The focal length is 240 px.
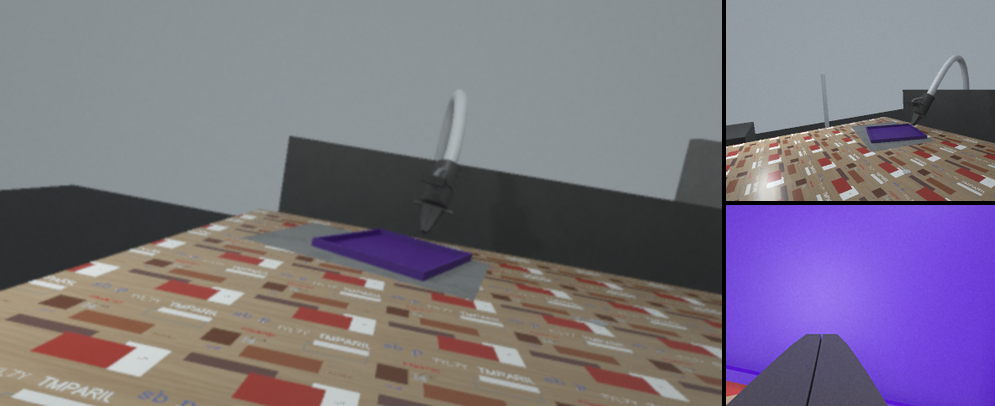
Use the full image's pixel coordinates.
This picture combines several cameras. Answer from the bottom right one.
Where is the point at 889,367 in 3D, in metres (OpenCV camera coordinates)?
(0.020, 0.043, 0.162)

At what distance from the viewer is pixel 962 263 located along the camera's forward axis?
186mm

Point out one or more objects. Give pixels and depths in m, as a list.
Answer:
- tray [860, 277]: 0.170 m

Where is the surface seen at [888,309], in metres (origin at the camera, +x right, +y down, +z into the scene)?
(0.020, 0.003, 0.169)

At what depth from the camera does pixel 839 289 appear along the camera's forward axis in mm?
166

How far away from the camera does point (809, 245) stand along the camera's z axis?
0.17 metres

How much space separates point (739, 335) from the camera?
14.9 centimetres

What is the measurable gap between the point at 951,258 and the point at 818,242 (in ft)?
0.32

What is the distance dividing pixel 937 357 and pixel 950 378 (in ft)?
0.06

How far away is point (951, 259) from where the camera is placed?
7.27 inches

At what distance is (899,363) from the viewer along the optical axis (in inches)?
6.43

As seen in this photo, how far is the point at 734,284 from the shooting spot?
155mm

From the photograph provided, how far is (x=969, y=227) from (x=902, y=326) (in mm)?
94

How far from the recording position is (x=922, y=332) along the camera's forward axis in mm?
171
